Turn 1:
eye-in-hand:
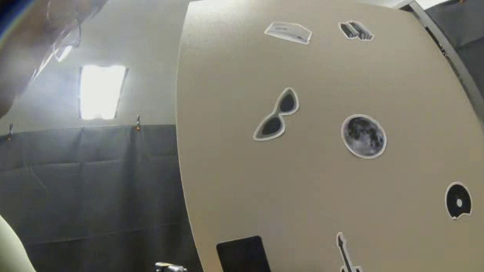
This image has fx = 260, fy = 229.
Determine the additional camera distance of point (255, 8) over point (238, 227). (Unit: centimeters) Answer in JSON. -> {"value_cm": 10.4}
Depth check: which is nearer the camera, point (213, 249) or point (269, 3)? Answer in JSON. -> {"value": "point (213, 249)"}
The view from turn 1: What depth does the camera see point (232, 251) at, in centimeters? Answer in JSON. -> {"value_cm": 13.1}
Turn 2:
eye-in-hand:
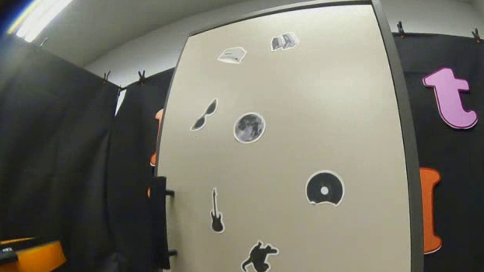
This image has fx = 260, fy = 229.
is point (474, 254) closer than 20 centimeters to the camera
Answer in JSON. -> {"value": false}
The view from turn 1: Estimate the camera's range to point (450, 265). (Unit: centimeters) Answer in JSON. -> {"value_cm": 12.9}
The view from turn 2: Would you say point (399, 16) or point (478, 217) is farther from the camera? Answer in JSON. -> {"value": "point (399, 16)"}
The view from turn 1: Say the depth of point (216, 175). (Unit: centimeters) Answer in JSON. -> {"value_cm": 15.5}
